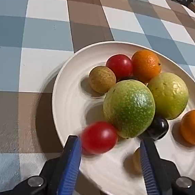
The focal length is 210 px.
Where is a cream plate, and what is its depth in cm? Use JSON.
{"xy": [63, 93], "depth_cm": 19.5}
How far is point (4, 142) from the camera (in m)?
0.159
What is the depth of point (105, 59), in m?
0.249
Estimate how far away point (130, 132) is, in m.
0.181
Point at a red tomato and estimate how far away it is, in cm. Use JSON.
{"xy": [98, 142], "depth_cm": 16.5}
